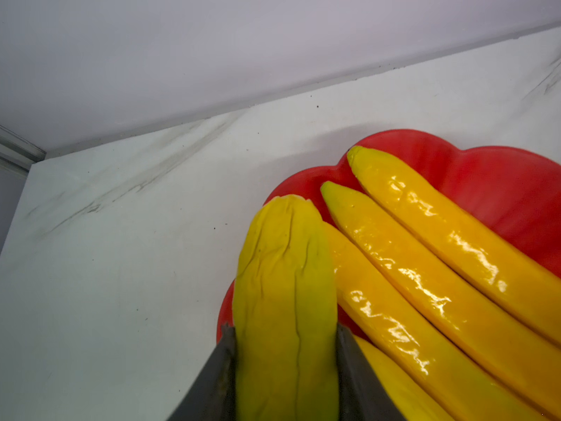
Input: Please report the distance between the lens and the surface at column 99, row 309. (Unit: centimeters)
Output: 23.7 cm from the camera.
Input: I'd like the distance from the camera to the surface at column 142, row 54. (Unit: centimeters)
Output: I'd say 26.1 cm.
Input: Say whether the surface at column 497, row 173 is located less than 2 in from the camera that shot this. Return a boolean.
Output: false
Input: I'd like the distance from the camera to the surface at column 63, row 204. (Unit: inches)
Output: It's roughly 11.8 in from the lens.
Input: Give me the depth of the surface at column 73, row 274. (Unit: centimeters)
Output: It's 25.9 cm away.
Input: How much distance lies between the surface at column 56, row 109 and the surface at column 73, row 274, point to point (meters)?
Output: My estimate is 0.202 m.
